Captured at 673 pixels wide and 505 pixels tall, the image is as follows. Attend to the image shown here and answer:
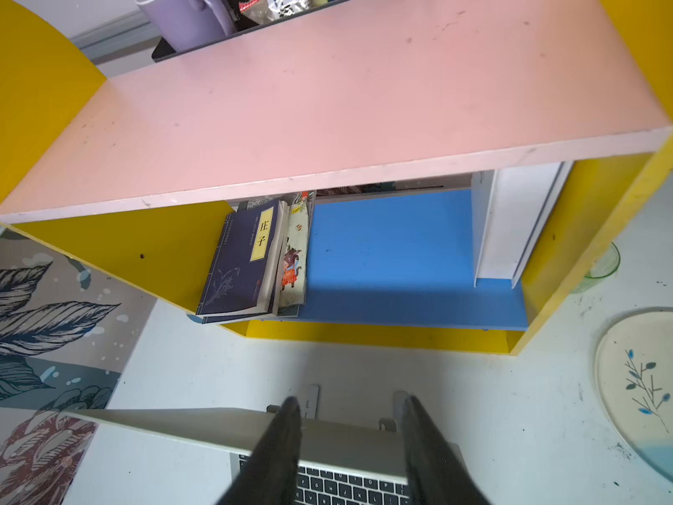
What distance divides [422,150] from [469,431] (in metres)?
0.42

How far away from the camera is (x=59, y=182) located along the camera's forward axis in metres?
0.27

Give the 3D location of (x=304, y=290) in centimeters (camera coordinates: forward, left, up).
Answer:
(43.3, 4.7, -5.3)

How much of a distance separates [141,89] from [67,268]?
54.3 centimetres

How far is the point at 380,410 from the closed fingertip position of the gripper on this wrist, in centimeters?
41.8

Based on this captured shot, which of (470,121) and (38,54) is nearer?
(470,121)

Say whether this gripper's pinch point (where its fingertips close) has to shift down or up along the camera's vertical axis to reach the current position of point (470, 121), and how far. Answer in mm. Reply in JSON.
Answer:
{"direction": "up", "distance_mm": 112}

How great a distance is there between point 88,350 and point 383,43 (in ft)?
2.78

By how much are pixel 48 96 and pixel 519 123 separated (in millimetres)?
441

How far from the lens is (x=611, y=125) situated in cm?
11.5

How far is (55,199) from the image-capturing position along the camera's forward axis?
25.4 cm

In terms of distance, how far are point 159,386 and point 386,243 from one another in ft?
1.88

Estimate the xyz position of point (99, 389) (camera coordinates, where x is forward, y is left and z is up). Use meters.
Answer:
(0.704, 0.561, -0.303)

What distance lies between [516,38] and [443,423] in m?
0.45

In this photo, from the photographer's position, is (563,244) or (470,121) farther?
(563,244)

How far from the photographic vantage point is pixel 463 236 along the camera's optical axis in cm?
39.7

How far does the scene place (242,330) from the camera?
1.954 ft

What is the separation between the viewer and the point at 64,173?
0.898ft

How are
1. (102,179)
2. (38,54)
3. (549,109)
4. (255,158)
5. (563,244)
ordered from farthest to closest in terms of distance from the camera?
(38,54) > (102,179) > (563,244) > (255,158) > (549,109)

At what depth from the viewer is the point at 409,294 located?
385 mm

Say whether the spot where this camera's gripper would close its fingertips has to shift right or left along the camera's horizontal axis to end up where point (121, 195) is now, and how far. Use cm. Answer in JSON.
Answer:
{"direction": "left", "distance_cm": 16.7}

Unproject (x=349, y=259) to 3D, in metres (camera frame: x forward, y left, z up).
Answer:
(0.443, -0.022, -0.009)

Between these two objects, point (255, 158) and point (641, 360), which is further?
point (641, 360)

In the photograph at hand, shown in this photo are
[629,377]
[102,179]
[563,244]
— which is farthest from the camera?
[629,377]

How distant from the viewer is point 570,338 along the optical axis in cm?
41.7

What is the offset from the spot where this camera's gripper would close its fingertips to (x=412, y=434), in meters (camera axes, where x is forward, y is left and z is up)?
(-0.017, -0.016, 0.002)

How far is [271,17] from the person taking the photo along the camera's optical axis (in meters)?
0.30
